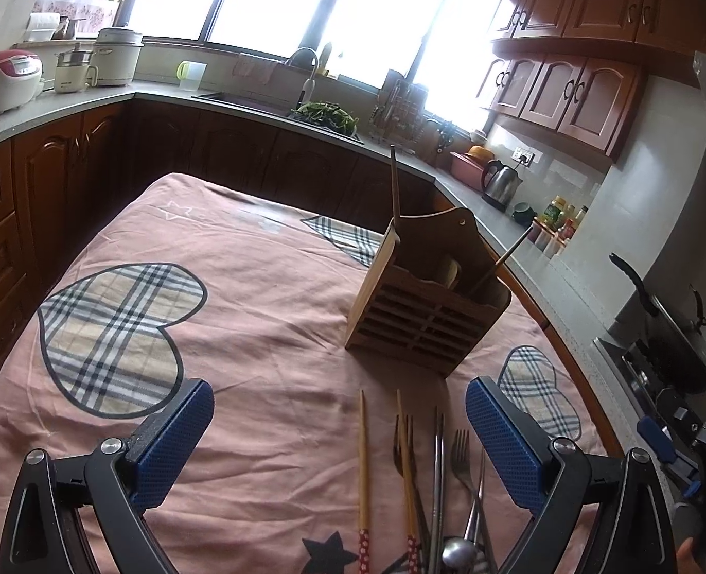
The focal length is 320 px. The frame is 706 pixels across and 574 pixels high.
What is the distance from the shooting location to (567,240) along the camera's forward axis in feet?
3.528

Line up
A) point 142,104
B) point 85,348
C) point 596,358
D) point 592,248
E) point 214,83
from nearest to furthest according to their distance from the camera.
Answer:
point 85,348 < point 596,358 < point 592,248 < point 142,104 < point 214,83

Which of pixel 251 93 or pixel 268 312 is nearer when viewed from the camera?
pixel 268 312

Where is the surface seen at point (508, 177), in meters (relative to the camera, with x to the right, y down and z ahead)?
(0.777, -0.541, 1.378)

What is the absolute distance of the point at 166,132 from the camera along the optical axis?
3.535 ft

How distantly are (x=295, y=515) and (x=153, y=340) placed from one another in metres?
0.194

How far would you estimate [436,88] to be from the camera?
5.692 ft

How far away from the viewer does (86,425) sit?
0.156 meters

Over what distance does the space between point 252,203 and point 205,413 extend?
0.508m

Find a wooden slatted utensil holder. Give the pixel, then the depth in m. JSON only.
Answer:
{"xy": [425, 306], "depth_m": 0.321}

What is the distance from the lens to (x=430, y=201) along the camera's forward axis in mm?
1336

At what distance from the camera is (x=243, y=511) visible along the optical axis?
0.557 feet

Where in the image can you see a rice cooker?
(2,80)

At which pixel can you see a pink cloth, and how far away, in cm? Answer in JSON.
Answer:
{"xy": [229, 313], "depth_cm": 31.9}

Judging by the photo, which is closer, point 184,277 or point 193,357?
point 193,357

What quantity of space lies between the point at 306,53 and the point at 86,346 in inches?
69.77

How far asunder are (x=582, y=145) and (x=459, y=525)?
1.267m

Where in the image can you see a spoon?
(458, 553)

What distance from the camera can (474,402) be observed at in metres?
0.108

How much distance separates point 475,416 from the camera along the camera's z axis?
10.6 centimetres

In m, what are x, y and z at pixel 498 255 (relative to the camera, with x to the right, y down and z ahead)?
(0.423, -0.092, 0.851)

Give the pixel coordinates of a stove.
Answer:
[633,379]

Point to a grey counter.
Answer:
(68,105)
